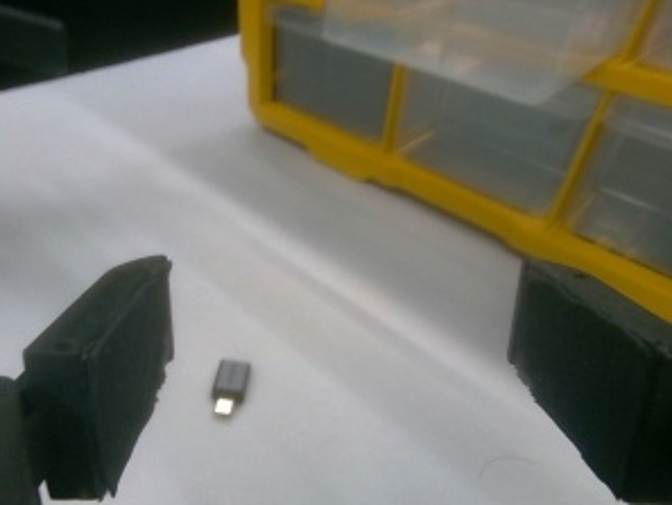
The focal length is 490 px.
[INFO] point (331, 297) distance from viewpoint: 27.3 cm
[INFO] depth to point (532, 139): 29.1 cm
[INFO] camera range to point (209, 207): 33.1 cm
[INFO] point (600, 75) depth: 24.2 cm
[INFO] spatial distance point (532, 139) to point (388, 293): 12.2 cm
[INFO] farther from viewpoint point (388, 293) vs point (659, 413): Point (388, 293)
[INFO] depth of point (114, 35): 54.5 cm
